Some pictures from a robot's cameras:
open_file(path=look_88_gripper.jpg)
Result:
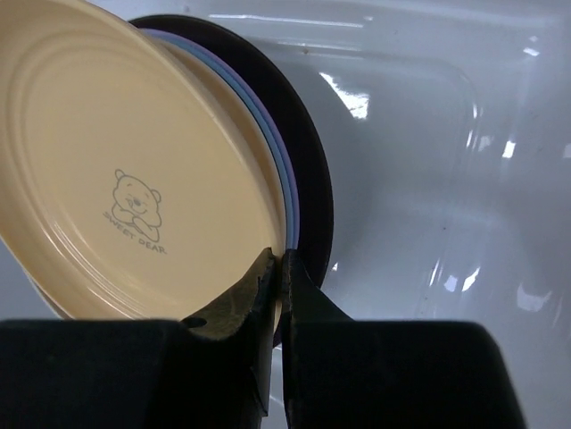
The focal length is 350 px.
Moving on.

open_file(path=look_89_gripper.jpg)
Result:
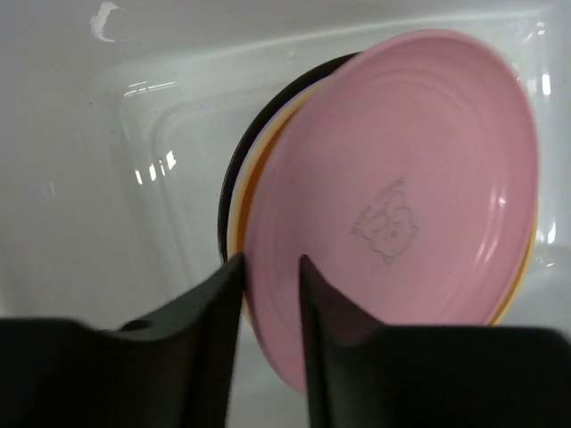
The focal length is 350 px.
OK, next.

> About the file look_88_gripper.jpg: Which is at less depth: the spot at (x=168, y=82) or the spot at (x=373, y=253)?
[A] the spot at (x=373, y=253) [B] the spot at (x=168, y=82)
B
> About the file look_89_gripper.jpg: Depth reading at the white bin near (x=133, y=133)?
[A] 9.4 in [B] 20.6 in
A
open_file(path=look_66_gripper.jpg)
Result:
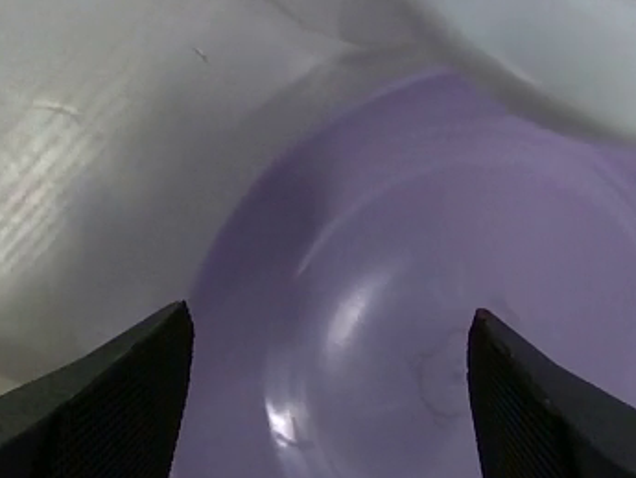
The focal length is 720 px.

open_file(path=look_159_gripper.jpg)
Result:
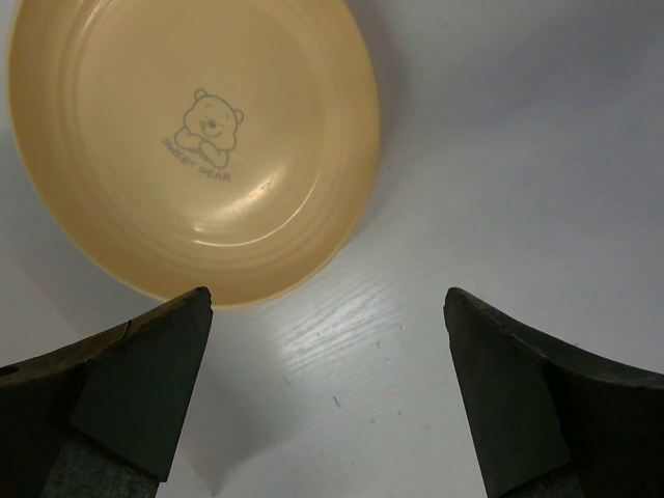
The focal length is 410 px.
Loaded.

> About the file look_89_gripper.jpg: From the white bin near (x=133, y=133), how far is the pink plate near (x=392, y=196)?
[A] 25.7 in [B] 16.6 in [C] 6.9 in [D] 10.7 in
C
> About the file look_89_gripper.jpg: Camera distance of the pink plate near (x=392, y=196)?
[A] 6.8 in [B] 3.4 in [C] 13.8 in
A
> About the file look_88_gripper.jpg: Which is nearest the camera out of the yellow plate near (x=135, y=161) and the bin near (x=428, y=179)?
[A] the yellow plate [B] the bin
A
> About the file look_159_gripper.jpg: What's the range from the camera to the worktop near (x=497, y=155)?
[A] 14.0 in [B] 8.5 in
B
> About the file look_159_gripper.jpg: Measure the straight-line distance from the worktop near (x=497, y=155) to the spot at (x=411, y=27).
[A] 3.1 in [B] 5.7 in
A
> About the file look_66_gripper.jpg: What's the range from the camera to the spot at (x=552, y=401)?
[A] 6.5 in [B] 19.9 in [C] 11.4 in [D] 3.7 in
D
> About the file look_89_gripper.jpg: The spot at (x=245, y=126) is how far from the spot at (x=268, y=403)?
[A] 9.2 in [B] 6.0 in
A
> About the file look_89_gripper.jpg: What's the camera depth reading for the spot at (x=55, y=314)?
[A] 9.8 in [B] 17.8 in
A
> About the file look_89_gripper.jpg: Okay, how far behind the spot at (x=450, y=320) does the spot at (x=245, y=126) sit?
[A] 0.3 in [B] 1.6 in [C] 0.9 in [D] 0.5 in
B
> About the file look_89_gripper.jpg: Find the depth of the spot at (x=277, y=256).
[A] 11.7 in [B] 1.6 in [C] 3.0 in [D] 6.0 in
D
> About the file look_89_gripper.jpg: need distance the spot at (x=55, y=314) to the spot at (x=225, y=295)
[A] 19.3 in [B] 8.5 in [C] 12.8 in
B
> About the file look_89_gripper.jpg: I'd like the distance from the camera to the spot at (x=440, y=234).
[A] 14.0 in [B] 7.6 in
B
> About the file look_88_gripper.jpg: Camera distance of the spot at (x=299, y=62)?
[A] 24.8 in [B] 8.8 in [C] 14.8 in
B
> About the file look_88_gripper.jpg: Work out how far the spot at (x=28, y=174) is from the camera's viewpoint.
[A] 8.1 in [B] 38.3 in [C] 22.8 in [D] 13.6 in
A
